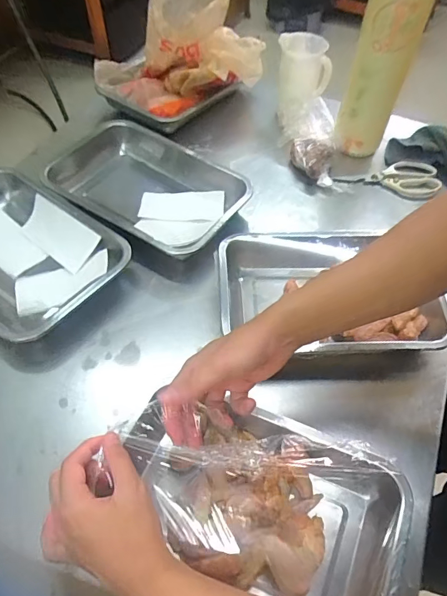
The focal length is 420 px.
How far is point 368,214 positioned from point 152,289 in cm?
41.0

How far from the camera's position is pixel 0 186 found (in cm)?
72.1

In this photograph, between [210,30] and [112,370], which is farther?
[210,30]

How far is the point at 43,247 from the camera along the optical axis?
0.669 m

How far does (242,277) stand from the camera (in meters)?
0.642

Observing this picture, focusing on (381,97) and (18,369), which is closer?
(18,369)

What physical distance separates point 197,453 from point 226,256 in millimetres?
324

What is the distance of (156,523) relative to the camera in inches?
13.06

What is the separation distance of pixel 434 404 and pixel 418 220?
0.266m

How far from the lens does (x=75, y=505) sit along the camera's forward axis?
1.083 feet

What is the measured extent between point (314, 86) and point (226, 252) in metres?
0.432

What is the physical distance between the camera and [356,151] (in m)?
0.832

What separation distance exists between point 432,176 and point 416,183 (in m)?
0.033

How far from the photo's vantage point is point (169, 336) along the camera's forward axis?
0.603 m

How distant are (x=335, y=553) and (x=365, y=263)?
0.985 feet

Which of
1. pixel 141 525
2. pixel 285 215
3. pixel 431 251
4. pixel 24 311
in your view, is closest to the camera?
pixel 141 525

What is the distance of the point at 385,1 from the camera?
25.28 inches

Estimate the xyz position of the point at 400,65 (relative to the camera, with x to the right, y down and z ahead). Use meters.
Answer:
(0.297, -0.385, 0.731)

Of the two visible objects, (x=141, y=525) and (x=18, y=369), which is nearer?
(x=141, y=525)

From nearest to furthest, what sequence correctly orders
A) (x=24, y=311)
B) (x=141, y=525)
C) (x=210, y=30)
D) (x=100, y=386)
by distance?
(x=141, y=525) → (x=100, y=386) → (x=24, y=311) → (x=210, y=30)

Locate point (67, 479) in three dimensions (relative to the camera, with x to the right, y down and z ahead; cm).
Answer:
(-13.0, 15.3, 34.7)

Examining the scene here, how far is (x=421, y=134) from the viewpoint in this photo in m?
0.838

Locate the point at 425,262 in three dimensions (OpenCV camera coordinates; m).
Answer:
(0.189, -0.032, 0.392)
